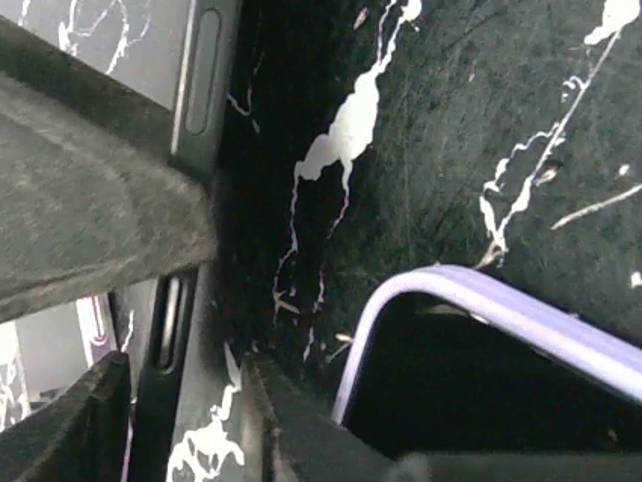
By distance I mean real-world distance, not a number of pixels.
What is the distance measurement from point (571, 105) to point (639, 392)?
0.043 m

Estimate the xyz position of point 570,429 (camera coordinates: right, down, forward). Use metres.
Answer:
(0.035, 0.027, 0.099)

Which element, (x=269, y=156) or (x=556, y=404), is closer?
(x=556, y=404)

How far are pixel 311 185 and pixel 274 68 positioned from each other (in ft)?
0.093

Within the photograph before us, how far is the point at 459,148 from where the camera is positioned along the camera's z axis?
120mm

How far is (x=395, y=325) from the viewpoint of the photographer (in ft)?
0.389

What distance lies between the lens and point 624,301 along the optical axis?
0.339ft

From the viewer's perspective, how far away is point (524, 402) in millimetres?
103

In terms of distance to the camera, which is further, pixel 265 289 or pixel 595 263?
pixel 265 289

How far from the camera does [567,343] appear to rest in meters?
0.098

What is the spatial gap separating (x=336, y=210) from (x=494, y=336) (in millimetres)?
48

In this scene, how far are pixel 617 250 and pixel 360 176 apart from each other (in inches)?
1.98

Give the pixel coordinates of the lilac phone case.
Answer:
[633, 367]

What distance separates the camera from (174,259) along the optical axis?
10.1cm

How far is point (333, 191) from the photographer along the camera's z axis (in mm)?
141

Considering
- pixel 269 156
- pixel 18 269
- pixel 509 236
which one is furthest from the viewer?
pixel 269 156

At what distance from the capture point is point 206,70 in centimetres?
10.7

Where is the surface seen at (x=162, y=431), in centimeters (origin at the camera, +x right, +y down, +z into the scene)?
(-3.0, 3.6, 12.0)
